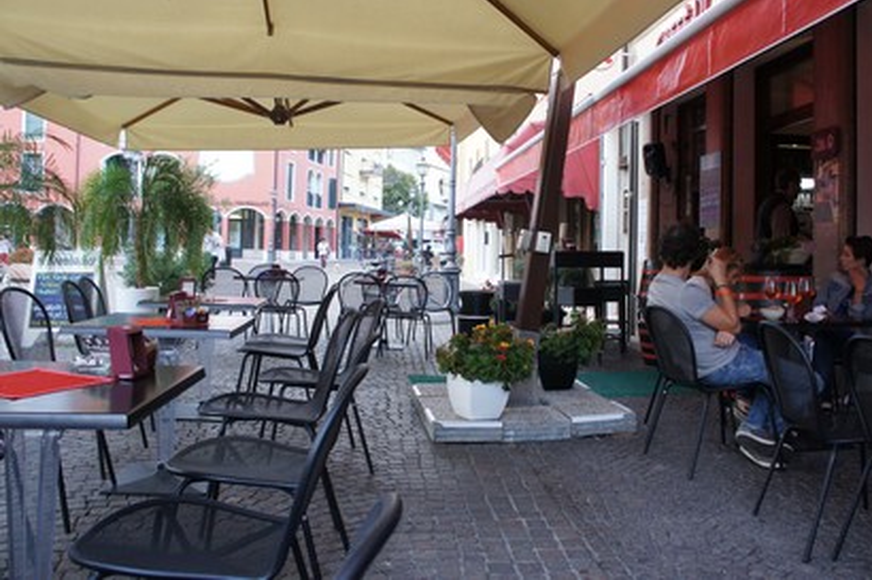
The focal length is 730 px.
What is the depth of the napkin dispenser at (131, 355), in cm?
206.0
